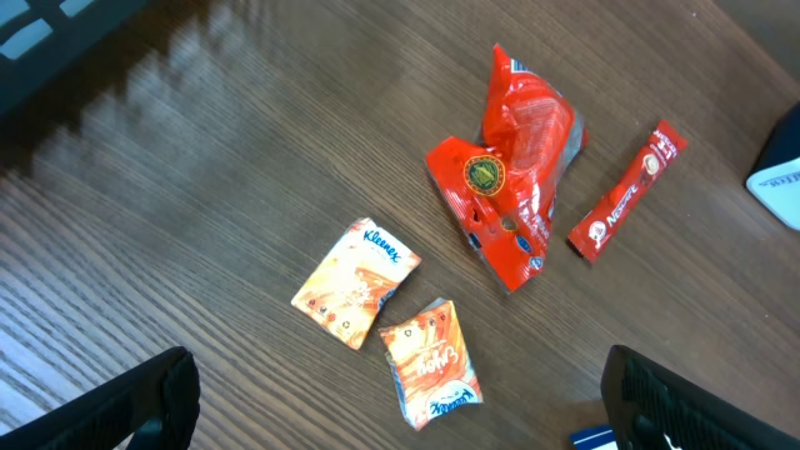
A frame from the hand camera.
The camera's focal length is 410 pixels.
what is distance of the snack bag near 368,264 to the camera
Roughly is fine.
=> 0.26 m
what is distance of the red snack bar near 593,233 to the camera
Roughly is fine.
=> 0.32 m
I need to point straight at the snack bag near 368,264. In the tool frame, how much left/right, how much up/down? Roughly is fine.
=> left 0.02 m; down 0.06 m
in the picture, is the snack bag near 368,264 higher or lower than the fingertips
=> higher
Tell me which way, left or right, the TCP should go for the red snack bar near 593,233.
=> right
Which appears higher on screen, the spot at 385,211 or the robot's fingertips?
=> the spot at 385,211
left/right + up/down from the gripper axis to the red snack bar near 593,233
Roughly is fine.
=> right 0.15 m; down 0.08 m
